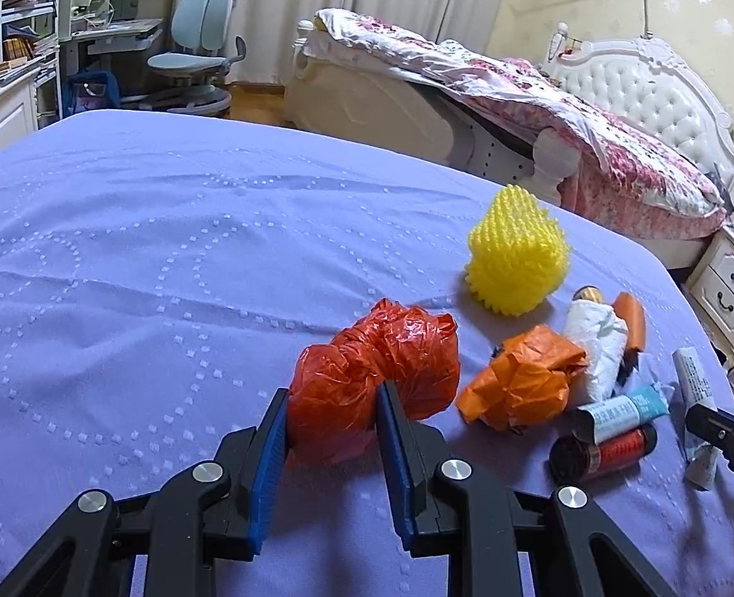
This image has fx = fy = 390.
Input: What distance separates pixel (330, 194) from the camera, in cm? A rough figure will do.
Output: 29 cm
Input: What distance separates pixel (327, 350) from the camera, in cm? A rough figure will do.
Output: 12 cm
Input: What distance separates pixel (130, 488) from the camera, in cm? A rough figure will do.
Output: 11 cm
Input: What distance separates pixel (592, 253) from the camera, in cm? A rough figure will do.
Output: 34 cm
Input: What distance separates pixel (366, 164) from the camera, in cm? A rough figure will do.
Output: 35 cm
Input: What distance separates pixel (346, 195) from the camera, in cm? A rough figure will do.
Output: 30 cm
